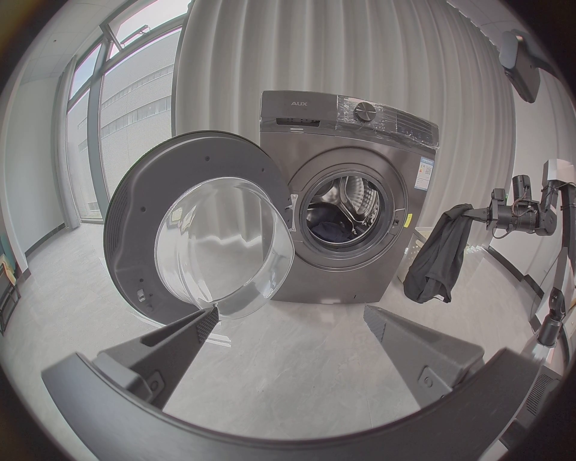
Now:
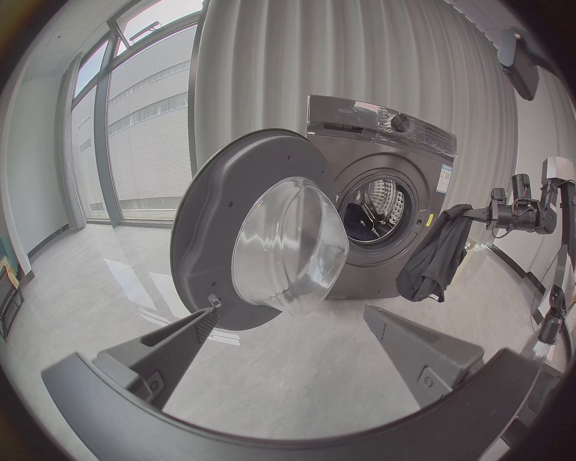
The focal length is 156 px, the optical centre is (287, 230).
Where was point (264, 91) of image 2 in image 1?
[241, 91]
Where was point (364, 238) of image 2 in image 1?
[338, 239]
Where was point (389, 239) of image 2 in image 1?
[363, 240]
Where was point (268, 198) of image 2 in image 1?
[185, 201]
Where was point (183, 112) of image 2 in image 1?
[167, 114]
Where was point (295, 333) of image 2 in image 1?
[262, 336]
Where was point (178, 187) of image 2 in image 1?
hidden
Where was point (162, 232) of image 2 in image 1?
hidden
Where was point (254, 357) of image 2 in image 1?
[218, 356]
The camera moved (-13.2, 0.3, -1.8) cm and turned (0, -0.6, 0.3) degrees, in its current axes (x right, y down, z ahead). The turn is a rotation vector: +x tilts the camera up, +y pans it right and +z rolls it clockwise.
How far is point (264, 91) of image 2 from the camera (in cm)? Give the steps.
In image 1: (241, 91)
Lens distortion: too large to triangulate
Estimated depth ~ 71.9 cm
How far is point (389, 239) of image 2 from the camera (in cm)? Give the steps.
In image 1: (363, 240)
Lens distortion: too large to triangulate
Estimated depth ~ 60.5 cm
